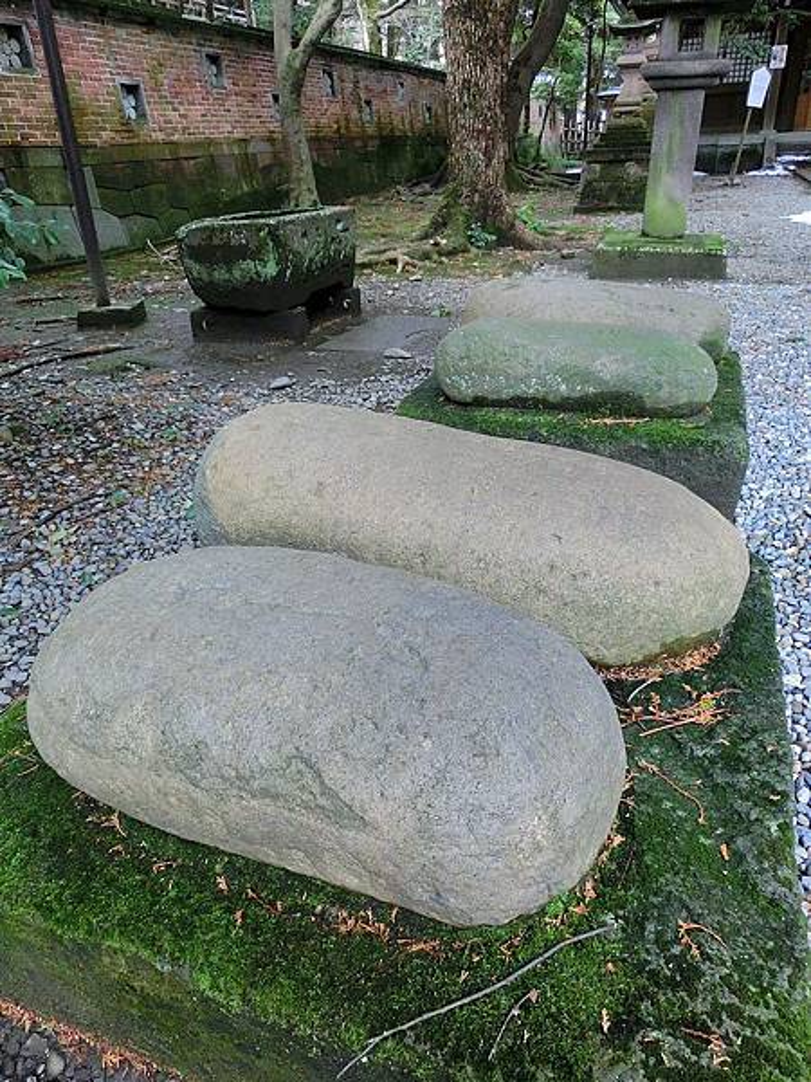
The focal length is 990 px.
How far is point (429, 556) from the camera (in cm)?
235.9
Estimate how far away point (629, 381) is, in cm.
288.1
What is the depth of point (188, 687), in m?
1.990
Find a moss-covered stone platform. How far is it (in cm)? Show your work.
Location: (626, 440)
Edge pixels: (399, 408), (745, 451)
Apparent size = √((745 − 399)² + (451 − 408)²) = 349 px
Physical size ≈ 99.8 cm
Distance = focal length × physical size / apparent size = 990 × 99.8 / 349 = 283.1 cm
